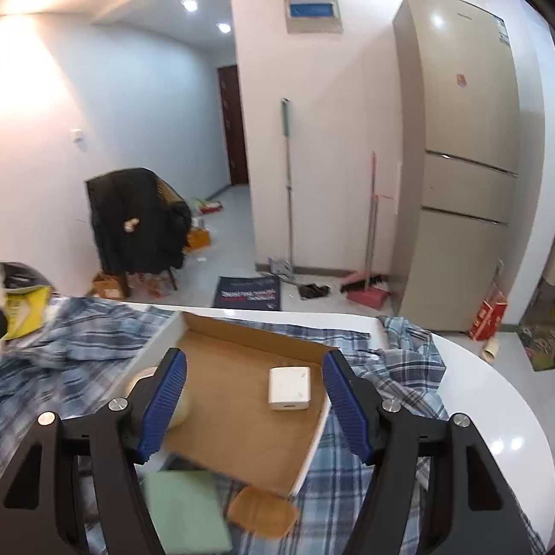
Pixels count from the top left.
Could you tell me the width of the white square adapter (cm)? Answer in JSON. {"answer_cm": 4.9}
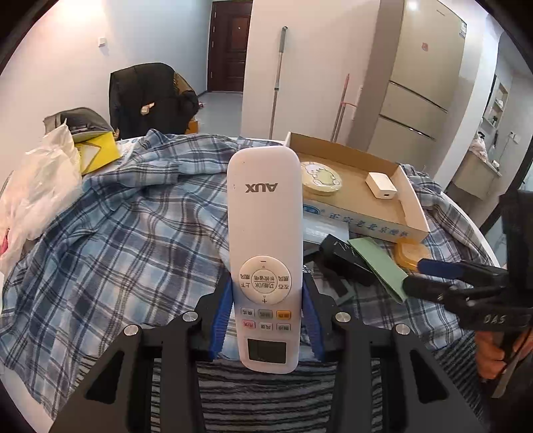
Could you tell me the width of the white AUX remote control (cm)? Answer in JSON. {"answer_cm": 3.8}
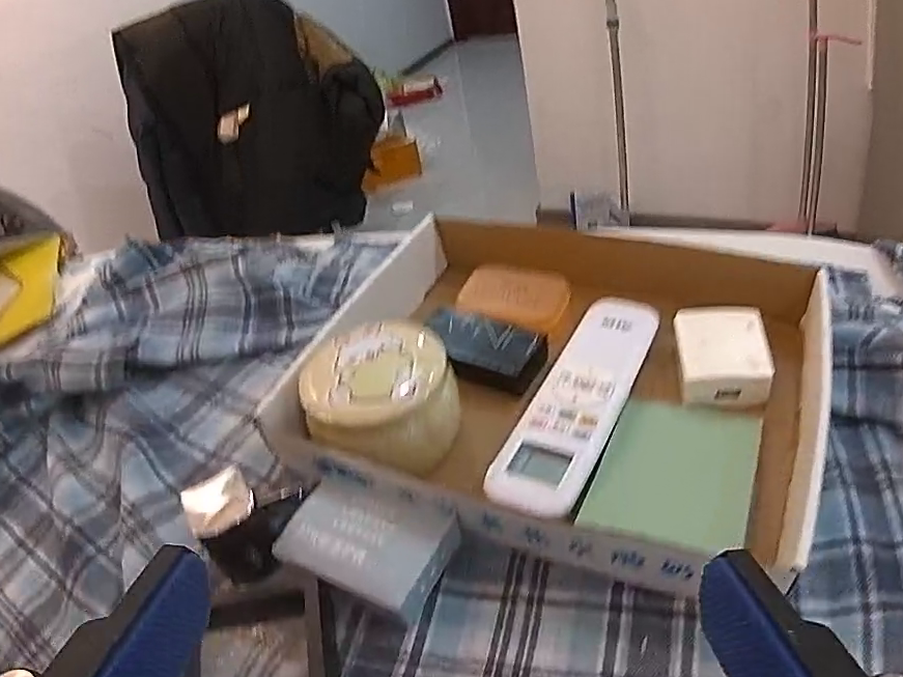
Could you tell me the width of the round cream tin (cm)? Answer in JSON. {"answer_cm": 7.5}
